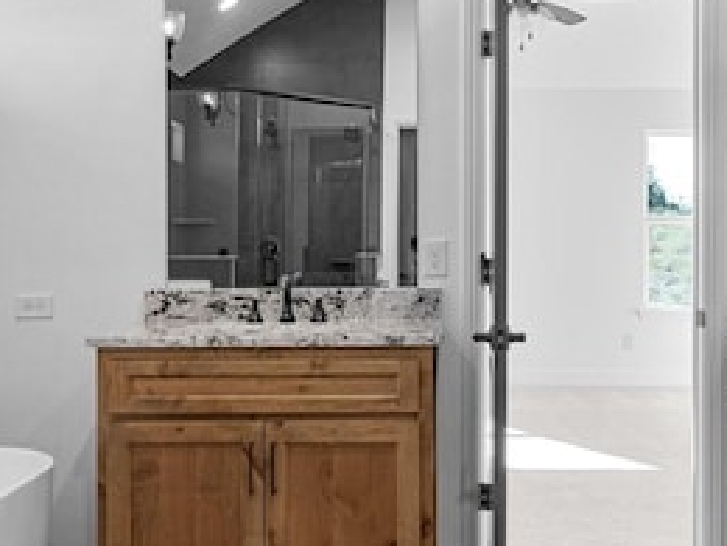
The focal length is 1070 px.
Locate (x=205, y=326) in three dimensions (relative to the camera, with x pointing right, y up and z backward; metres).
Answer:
(-0.49, -0.17, -3.43)

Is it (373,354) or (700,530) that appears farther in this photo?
(700,530)

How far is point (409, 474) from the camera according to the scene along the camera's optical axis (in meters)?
2.88

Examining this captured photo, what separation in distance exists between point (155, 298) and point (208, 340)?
64 cm

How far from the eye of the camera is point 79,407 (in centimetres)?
354

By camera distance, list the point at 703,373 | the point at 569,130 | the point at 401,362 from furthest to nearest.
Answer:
1. the point at 569,130
2. the point at 703,373
3. the point at 401,362

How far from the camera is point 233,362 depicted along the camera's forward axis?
292cm

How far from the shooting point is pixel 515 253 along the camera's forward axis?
337 inches

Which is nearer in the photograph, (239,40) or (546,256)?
(239,40)

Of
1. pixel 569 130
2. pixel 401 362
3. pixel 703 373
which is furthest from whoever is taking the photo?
pixel 569 130

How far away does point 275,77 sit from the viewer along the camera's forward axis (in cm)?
350

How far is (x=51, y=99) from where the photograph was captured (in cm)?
350

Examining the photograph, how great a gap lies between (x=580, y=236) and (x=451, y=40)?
534 cm

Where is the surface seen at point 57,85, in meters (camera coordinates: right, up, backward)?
(-0.97, 0.60, -3.50)

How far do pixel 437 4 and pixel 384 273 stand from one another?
878 mm

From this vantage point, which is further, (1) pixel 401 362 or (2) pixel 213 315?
(2) pixel 213 315

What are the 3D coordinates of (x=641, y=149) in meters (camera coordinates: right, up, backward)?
(2.25, 0.99, -8.51)

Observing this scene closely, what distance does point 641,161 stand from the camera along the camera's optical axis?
8516 millimetres

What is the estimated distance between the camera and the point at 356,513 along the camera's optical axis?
2.89 metres

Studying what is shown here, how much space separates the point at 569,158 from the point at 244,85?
17.9 ft

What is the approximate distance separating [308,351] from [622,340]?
6036 mm

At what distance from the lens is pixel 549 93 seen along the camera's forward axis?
849 cm

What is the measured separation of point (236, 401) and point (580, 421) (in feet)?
14.5
